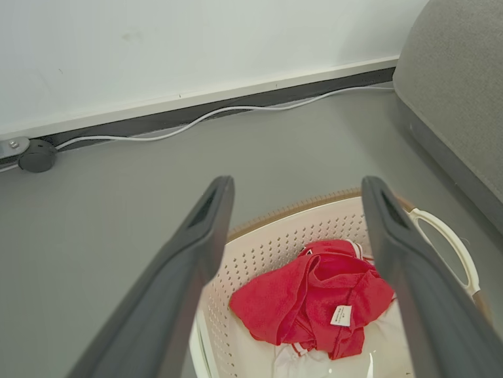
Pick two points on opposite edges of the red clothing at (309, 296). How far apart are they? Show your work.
Real size ≈ 13.3 cm
Edge pixels: (286, 265), (353, 354)
Size in pixels = √((353 − 286)² + (354 − 265)²) = 111 px
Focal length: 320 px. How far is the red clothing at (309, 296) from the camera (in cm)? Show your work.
Distance from the camera = focal length × real size / size in pixels = 320 × 13.3 / 111 = 38.3 cm
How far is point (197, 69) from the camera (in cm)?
56.2
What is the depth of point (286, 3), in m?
0.54
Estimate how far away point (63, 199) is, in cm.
49.3
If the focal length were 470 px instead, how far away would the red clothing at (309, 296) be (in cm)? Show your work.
Distance from the camera = focal length × real size / size in pixels = 470 × 13.3 / 111 = 56.3 cm
